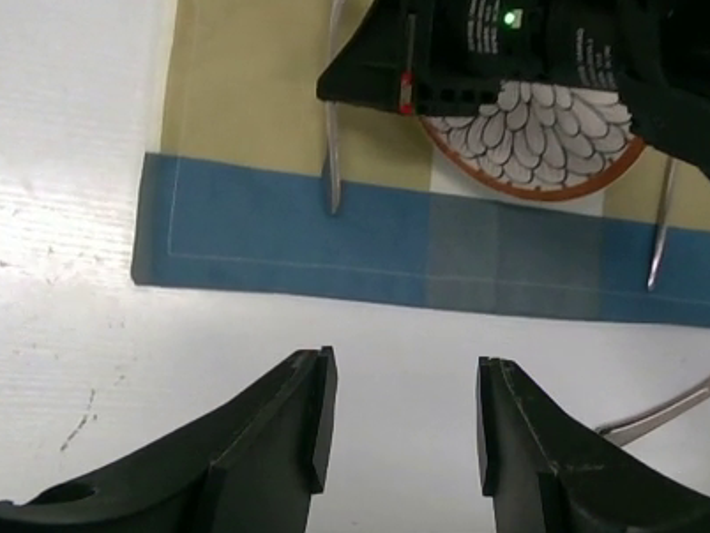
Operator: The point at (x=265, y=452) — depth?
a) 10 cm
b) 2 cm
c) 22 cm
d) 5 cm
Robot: a
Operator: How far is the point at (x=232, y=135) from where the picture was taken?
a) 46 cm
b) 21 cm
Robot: a
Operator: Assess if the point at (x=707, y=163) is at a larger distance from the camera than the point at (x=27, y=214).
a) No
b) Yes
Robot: a
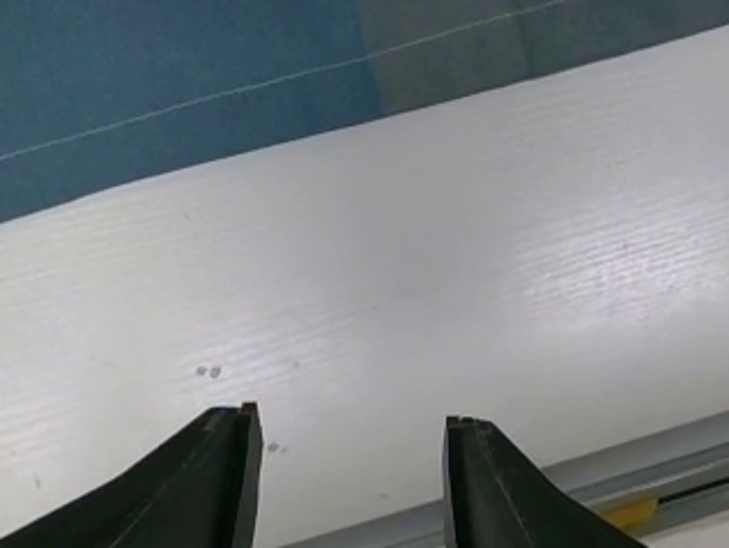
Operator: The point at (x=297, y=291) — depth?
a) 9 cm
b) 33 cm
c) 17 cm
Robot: b
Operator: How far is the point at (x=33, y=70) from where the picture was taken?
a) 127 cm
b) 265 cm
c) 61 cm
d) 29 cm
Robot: d
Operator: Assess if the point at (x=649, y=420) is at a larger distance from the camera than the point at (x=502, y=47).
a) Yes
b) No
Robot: a
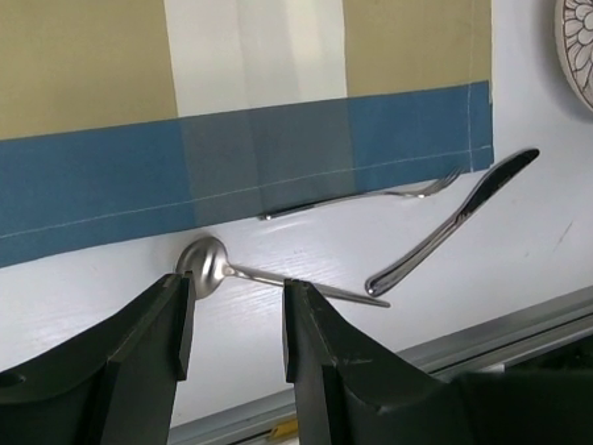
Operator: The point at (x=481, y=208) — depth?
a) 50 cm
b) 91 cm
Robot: a
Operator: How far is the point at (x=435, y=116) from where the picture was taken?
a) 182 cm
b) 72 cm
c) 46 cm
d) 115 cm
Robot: c
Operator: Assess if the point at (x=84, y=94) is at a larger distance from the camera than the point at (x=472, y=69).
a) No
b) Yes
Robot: a
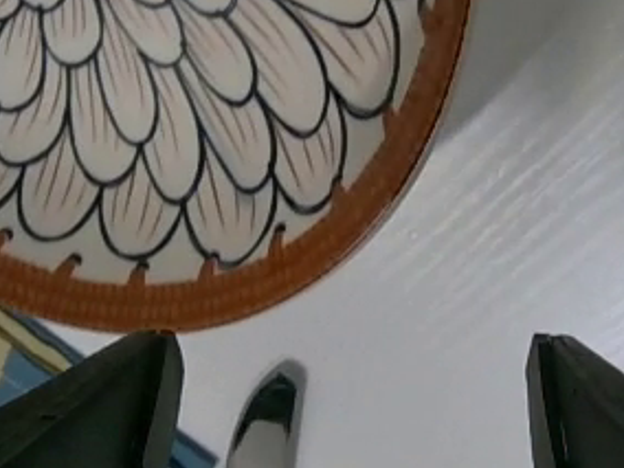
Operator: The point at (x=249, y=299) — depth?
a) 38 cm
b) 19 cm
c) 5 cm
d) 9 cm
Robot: b
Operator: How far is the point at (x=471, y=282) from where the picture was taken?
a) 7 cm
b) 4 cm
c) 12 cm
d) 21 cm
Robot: d
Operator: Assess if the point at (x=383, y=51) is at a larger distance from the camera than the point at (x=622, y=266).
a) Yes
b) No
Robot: b
